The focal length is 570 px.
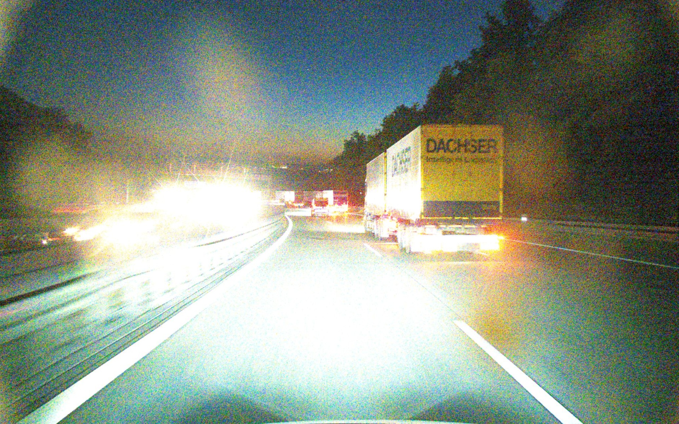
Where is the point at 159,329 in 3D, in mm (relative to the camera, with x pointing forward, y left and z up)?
(7285, 2370, -1469)

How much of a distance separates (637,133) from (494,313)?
28.9m

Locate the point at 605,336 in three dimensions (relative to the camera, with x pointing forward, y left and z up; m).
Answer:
(7.00, -3.19, -1.50)

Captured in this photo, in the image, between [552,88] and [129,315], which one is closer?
[129,315]

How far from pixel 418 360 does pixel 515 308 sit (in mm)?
3693

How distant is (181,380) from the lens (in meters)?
5.19

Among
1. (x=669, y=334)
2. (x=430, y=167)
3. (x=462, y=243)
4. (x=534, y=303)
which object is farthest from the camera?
(x=462, y=243)

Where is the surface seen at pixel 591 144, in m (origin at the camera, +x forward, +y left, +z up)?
(35.20, -15.19, 3.78)

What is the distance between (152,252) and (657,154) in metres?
30.6

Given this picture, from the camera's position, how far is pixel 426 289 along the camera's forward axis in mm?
11143

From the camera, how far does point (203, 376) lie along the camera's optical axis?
5213mm

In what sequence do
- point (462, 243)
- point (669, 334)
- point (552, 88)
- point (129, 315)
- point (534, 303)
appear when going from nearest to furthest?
point (669, 334), point (129, 315), point (534, 303), point (462, 243), point (552, 88)

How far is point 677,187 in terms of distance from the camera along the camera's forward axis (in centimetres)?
2409

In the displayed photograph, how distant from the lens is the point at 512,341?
22.2 ft

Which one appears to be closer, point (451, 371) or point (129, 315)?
point (451, 371)

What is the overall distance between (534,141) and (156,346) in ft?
141

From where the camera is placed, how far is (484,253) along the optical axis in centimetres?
1744

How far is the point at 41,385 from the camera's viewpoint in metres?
5.01

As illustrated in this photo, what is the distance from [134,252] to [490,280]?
7.59 meters

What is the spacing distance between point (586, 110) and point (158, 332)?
41183 millimetres

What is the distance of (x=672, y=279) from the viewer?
41.6 ft

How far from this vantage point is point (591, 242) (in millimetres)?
26339

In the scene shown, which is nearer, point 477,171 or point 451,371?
point 451,371
